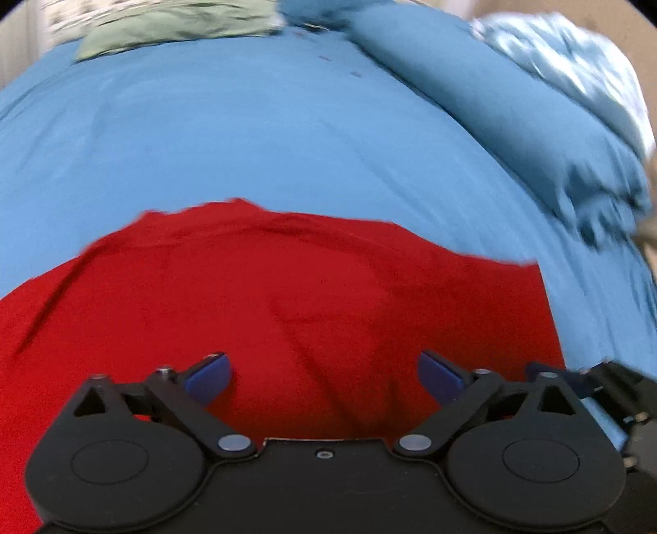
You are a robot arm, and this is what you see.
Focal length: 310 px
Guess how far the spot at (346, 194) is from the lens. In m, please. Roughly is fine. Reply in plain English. Along the camera's viewing axis, the spot at (346, 194) is 0.29 metres out.
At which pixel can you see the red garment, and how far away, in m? (255, 296), 0.21 metres
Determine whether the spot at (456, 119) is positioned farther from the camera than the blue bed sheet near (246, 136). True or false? true
